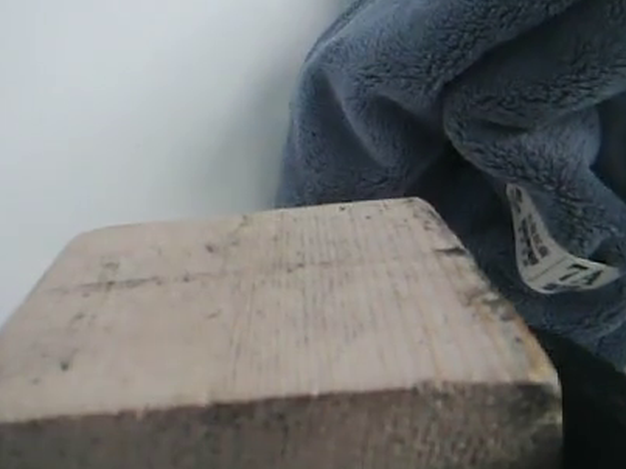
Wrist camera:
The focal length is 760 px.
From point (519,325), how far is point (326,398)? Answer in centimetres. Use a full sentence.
The vector from point (519,325) to point (326,398) has a length of 2.9 centimetres.
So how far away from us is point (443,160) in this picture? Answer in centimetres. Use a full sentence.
Along the camera's viewing axis, point (443,160) is 28.1 centimetres out.
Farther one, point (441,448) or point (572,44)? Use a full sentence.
When point (441,448) and point (572,44) are compared by camera distance, the farther is point (572,44).
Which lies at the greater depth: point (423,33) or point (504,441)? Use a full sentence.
Between point (423,33) and point (504,441), the object deeper in the scene is point (423,33).
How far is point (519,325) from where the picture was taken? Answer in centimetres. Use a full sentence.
From where the picture was taken, point (519,325) is about 10.5 centimetres away.
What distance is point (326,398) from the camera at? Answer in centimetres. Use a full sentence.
The distance between the lens and point (326,398) is 9.3 centimetres.
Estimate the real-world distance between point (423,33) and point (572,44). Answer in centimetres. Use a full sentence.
Point (572,44) lies at a distance from point (423,33) of about 4.1 centimetres.
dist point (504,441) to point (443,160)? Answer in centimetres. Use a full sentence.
The distance separating point (504,441) and point (443,160) is roughly 19.3 centimetres.
